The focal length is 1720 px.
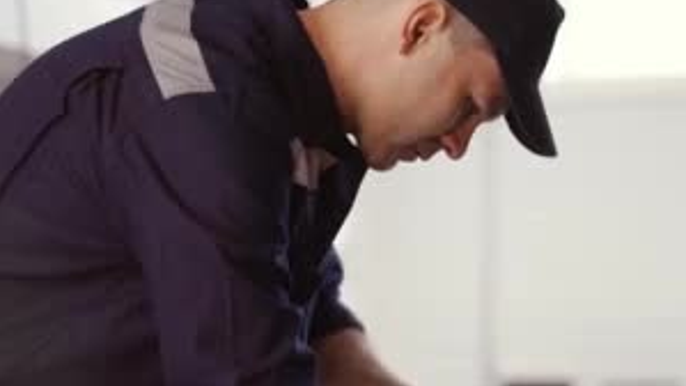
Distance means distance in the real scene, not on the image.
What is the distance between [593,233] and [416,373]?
91 cm

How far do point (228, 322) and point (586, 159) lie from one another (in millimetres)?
5442

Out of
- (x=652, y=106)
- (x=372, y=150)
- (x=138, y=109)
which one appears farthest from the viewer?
(x=652, y=106)

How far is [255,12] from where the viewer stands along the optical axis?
4.73ft

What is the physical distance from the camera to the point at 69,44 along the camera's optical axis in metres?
1.48

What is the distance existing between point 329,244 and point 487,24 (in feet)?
0.97

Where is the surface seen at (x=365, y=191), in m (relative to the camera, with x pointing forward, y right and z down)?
(6.83, 0.09, 0.00)

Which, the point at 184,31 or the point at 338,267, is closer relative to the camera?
the point at 184,31

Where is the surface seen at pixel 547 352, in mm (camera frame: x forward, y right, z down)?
(6613, 785, 613)

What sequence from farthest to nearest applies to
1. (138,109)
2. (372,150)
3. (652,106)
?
(652,106) → (372,150) → (138,109)

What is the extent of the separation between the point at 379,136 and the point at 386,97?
0.16 ft

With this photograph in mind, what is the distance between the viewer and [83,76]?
4.65 feet

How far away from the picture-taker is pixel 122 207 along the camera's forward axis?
1.37 meters

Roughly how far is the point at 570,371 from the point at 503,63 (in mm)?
5192

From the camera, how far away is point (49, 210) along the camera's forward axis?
140 centimetres

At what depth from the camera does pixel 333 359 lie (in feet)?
5.95

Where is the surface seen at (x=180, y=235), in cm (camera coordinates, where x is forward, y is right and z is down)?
(128, -12, 3)

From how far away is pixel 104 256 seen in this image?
1.39 m

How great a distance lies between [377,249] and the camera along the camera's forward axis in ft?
22.7

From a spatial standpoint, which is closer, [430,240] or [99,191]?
[99,191]

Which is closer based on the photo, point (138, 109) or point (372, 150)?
point (138, 109)

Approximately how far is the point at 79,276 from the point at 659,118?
527 cm

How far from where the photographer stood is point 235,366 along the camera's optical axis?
123 centimetres
